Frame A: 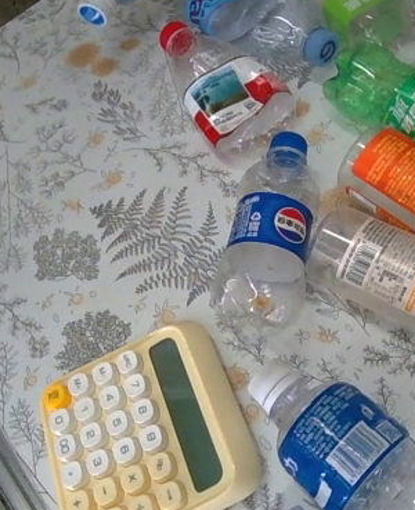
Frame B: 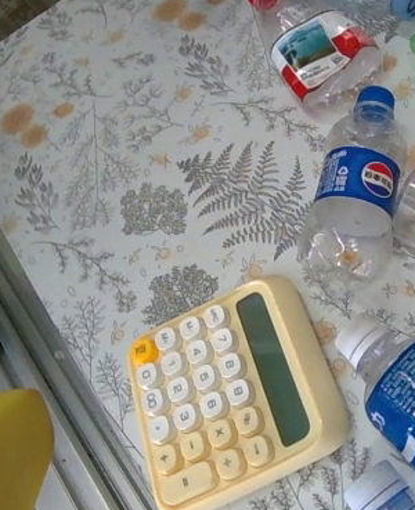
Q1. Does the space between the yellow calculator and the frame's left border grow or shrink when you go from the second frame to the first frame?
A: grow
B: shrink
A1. B

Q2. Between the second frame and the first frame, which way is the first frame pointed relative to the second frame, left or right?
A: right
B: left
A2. A

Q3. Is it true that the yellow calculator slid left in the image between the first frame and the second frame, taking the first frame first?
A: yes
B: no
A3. B

